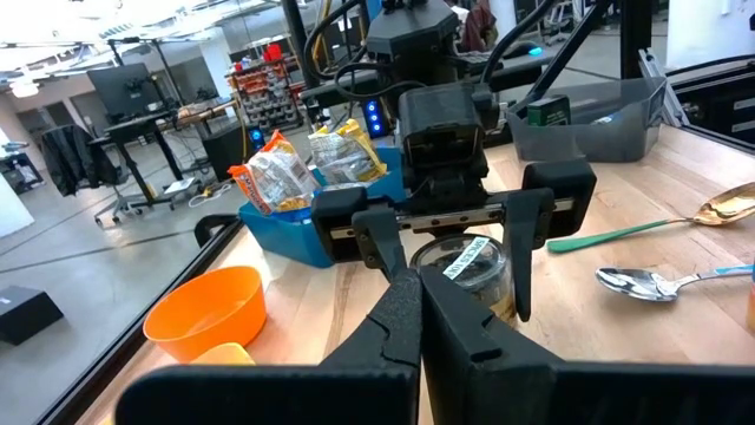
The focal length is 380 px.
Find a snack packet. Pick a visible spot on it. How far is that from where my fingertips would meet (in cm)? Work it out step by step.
Where the fingertips would meet: at (416, 283), depth ≈ 11.0 cm
Snack packet: at (276, 182), depth ≈ 55.1 cm
Ahead = object depth - fingertip depth = 55.1 - 11.0 = 44.1 cm
Right of the fingertips ≈ -16.0 cm
Down from the fingertips ≈ -6.8 cm
Total distance = √(ahead² + right² + down²) = √(44.1² + (-16.0)² + (-6.8)²) = 47.4 cm
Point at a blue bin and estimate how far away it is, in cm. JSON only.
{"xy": [287, 237], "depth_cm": 48.8}
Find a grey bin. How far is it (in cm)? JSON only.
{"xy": [617, 141], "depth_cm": 50.7}
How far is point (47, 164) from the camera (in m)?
3.491
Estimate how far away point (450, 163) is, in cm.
26.2
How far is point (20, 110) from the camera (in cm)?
449.6
